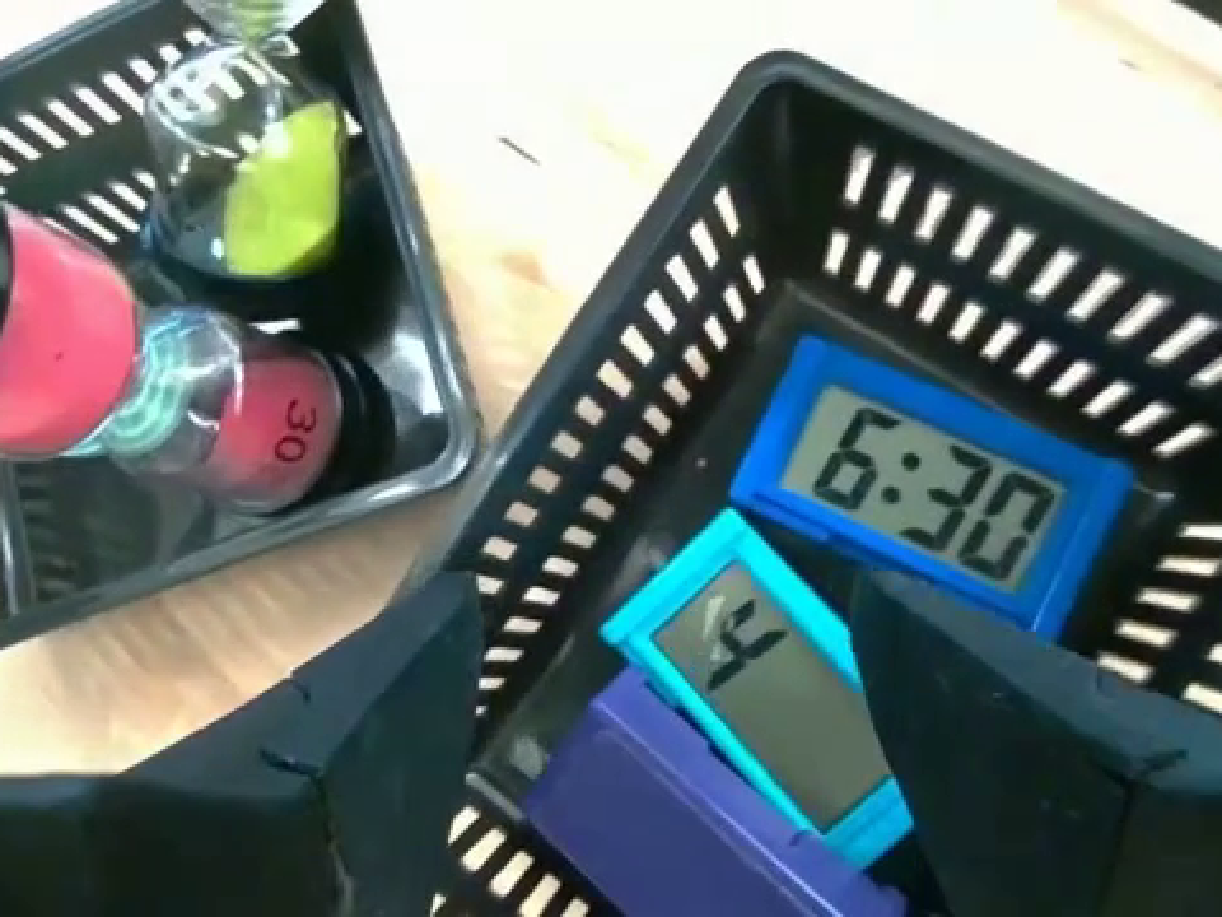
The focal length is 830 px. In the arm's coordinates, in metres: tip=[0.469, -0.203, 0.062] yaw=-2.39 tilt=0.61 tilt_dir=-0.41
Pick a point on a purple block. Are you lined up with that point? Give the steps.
Purple block: at (663, 803)
Going straight down, the gripper lands at: (730, 602)
Error right in the picture ≈ -0.010 m
Error up in the picture ≈ -0.033 m
Picture right, in the arm's axes = (cos(yaw), sin(yaw)) = (cos(-2.39), sin(-2.39)) = (-0.731, -0.683)
Picture up, in the arm's axes = (-sin(yaw), cos(yaw)) = (0.683, -0.731)
Move = error right × picture right + error up × picture up = -0.010 × (-0.731, -0.683) + (-0.033) × (0.683, -0.731) = (-0.015, 0.031) m
Goal = tip + move = (0.469, -0.203) + (-0.015, 0.031) = (0.454, -0.172) m
Distance to move = √((-0.015)² + 0.031²) = 0.034 m
Lined up (within 0.02 m)? 0.034 ≥ 0.02, so no
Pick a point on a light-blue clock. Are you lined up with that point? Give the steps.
Light-blue clock: at (754, 668)
Going straight down, the gripper lands at: (730, 602)
Error right in the picture ≈ 0.004 m
Error up in the picture ≈ -0.012 m
Picture right, in the arm's axes = (cos(yaw), sin(yaw)) = (cos(-2.39), sin(-2.39)) = (-0.731, -0.683)
Picture up, in the arm's axes = (-sin(yaw), cos(yaw)) = (0.683, -0.731)
Move = error right × picture right + error up × picture up = 0.004 × (-0.731, -0.683) + (-0.012) × (0.683, -0.731) = (-0.011, 0.006) m
Goal = tip + move = (0.469, -0.203) + (-0.011, 0.006) = (0.458, -0.197) m
Distance to move = √((-0.011)² + 0.006²) = 0.013 m
Lined up (within 0.02 m)? 0.013 < 0.02, so yes
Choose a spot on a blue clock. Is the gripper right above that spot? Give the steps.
Blue clock: at (943, 510)
Going straight down, the gripper lands at: (730, 602)
Error right in the picture ≈ 0.038 m
Error up in the picture ≈ 0.016 m
Picture right, in the arm's axes = (cos(yaw), sin(yaw)) = (cos(-2.39), sin(-2.39)) = (-0.731, -0.683)
Picture up, in the arm's axes = (-sin(yaw), cos(yaw)) = (0.683, -0.731)
Move = error right × picture right + error up × picture up = 0.038 × (-0.731, -0.683) + 0.016 × (0.683, -0.731) = (-0.017, -0.038) m
Goal = tip + move = (0.469, -0.203) + (-0.017, -0.038) = (0.452, -0.241) m
Distance to move = √((-0.017)² + (-0.038)²) = 0.042 m
Lined up (within 0.02 m)? 0.042 ≥ 0.02, so no
